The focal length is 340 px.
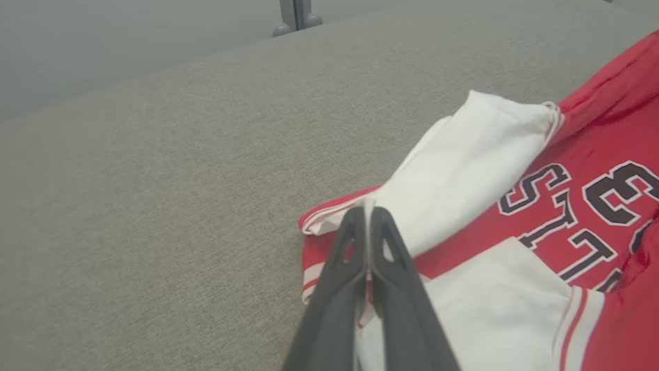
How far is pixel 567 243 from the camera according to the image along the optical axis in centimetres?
20.2

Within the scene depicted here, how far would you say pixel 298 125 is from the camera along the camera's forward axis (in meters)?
0.284

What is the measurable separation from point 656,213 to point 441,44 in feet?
0.839

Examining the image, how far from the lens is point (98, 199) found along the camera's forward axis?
24.9 centimetres

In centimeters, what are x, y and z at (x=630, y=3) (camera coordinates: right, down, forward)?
(87.0, -53.2, 86.9)

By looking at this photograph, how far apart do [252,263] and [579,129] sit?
274 mm

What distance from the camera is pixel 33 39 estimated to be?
509 mm

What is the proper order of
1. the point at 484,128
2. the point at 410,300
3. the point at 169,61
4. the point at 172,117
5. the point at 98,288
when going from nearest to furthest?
the point at 410,300 → the point at 484,128 → the point at 98,288 → the point at 172,117 → the point at 169,61

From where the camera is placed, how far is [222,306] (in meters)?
0.194

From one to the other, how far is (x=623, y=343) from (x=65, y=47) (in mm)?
714

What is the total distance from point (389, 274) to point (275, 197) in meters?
0.168

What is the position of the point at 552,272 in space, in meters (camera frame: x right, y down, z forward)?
(0.132, 0.052, 0.185)

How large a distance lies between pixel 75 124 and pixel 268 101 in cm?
16.6

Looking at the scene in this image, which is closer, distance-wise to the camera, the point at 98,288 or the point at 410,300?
the point at 410,300

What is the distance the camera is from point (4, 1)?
468mm

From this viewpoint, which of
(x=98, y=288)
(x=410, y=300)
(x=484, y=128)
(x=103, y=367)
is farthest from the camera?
(x=98, y=288)

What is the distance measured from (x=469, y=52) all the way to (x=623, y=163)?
18.5cm

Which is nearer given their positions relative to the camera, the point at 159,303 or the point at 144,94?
the point at 159,303

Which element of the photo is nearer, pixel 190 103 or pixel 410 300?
pixel 410 300

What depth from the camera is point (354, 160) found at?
0.255m

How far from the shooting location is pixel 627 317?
0.166m

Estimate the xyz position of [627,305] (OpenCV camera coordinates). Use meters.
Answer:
(0.167, 0.068, 0.168)

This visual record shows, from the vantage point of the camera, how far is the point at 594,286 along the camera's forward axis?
0.182 m
